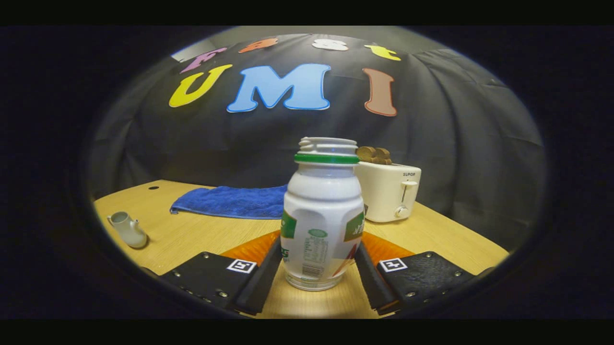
1. How far does the camera sit from the folded blue towel @ 235,201?
A. 8 centimeters
B. 29 centimeters
C. 15 centimeters
D. 56 centimeters
B
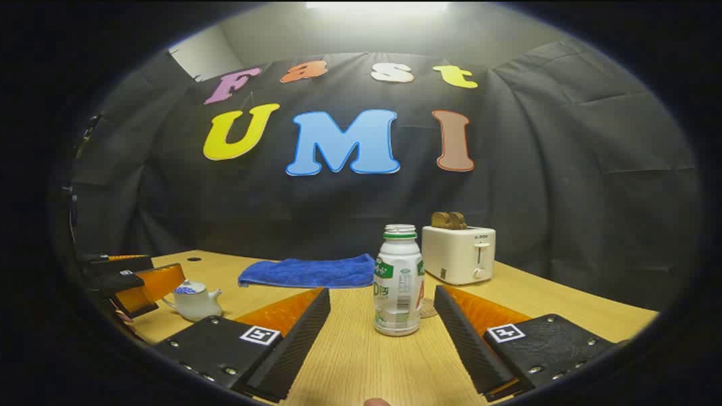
2. How far does the camera sit from pixel 418,299?
A. 10 centimeters
B. 20 centimeters
C. 7 centimeters
D. 14 centimeters
B
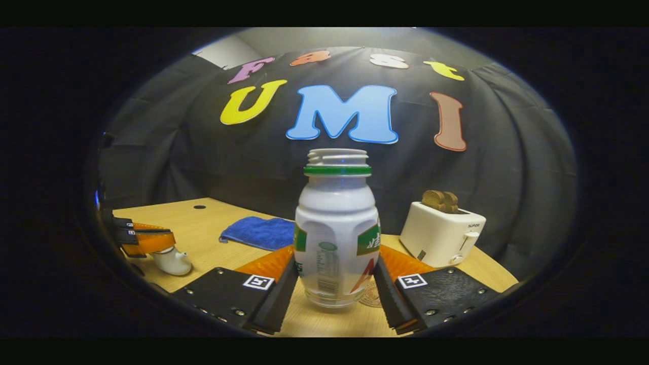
3. How far does the camera sit from pixel 344,122?
A. 41 centimeters
B. 151 centimeters
C. 79 centimeters
A
